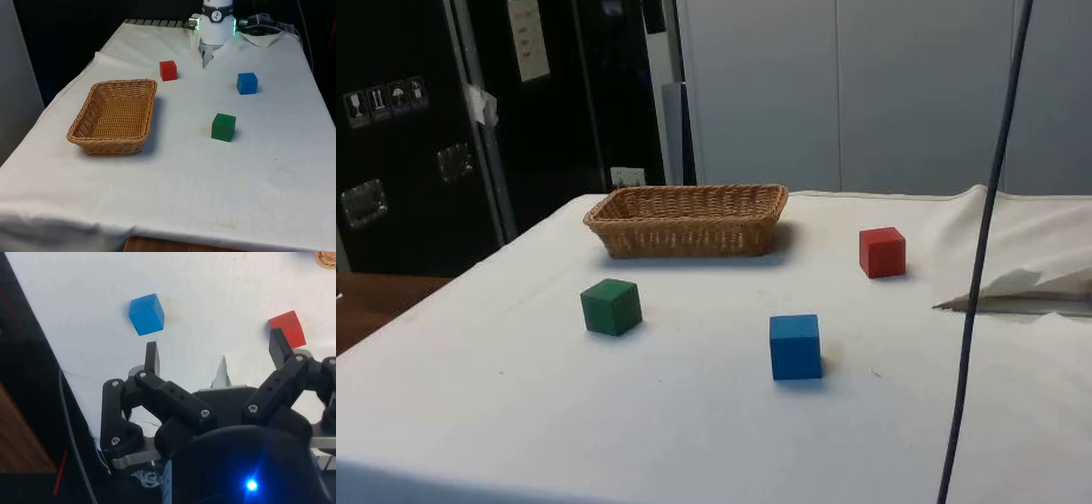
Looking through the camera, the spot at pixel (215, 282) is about 56.8 cm away.
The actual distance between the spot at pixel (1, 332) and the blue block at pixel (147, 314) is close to 134.0 cm.
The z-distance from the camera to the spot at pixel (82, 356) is 70.7 cm.
